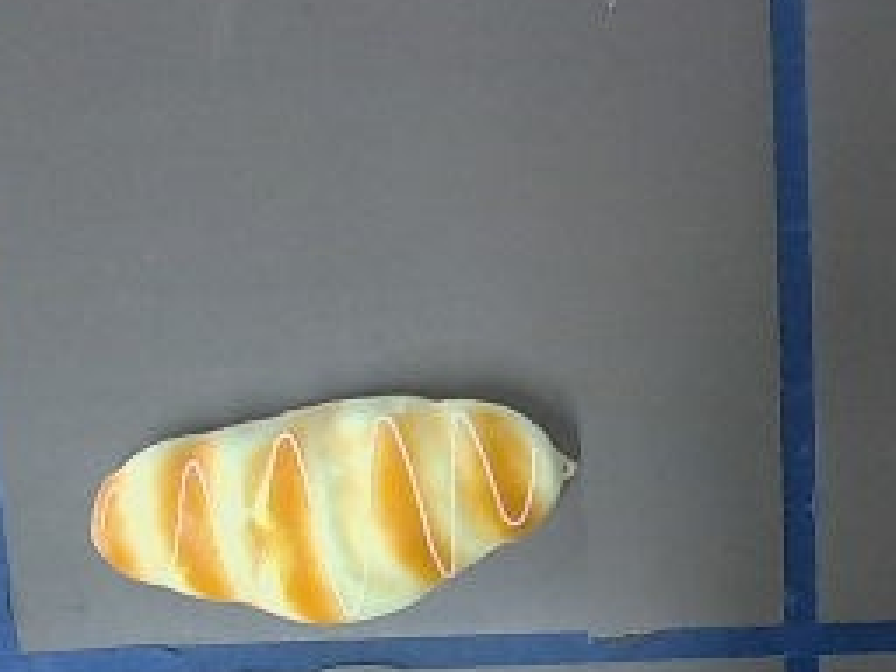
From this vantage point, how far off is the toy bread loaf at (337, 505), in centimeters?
44.8cm
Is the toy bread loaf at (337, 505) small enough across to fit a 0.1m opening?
yes
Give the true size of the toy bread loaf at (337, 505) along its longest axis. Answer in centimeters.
13.5cm
